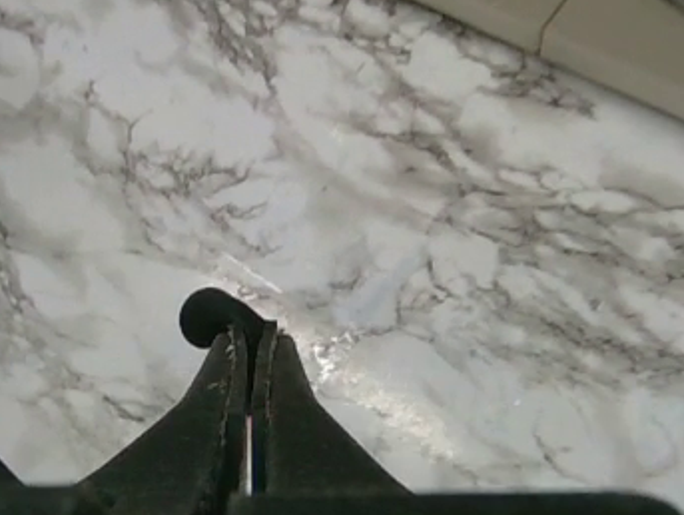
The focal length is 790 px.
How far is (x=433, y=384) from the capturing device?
16.90 inches

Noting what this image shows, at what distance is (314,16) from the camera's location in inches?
21.31

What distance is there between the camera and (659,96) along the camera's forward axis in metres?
0.459

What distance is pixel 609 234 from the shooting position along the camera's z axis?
0.449 metres

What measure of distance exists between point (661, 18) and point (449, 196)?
16.1 centimetres

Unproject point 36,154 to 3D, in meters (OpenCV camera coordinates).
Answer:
(-0.212, -0.071, 0.530)

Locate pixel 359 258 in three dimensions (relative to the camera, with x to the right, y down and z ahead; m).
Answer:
(0.010, 0.000, 0.465)

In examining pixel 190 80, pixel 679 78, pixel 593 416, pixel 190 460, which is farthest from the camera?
pixel 190 80

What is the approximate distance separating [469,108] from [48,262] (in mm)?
285

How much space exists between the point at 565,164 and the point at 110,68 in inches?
12.53

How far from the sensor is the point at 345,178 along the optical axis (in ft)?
1.598

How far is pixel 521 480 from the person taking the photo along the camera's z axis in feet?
1.324

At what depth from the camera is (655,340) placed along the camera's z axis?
42.2 centimetres

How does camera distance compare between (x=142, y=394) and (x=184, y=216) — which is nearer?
(x=142, y=394)

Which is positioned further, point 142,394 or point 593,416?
point 142,394

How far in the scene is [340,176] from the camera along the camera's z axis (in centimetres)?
48.8

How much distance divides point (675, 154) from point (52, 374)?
38.9 cm

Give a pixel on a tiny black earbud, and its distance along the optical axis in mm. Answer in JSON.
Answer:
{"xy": [208, 314], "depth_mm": 155}
